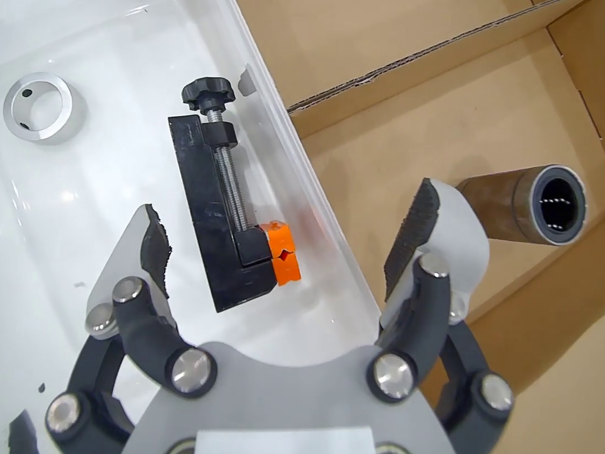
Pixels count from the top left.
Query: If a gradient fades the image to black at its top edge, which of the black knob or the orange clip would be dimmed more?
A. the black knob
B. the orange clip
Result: A
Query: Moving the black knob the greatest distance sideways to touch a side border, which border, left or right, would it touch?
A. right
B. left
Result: A
